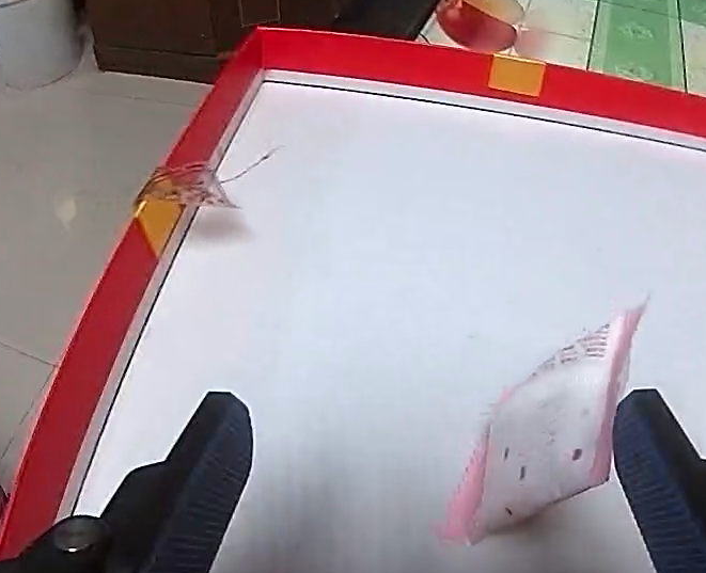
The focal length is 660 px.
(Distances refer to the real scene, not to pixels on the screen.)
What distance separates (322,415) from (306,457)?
1.5cm

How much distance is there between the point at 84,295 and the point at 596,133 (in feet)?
3.643

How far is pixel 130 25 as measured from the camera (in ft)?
5.158

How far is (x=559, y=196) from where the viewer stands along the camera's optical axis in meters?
0.265

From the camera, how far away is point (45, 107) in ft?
5.317

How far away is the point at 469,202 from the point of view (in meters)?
0.261

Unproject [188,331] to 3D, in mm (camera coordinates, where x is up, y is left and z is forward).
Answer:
(-15, 54, 211)

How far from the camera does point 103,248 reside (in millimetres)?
1280

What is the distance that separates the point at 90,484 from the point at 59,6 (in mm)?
1809

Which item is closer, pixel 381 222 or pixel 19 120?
pixel 381 222

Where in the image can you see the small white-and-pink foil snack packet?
(549,436)

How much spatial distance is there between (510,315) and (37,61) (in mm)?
1831

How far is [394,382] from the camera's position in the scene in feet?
0.674

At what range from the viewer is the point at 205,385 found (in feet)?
0.651

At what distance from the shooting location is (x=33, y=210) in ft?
4.458

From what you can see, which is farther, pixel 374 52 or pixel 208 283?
pixel 374 52

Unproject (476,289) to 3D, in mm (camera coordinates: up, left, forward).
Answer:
(-1, -44, 231)
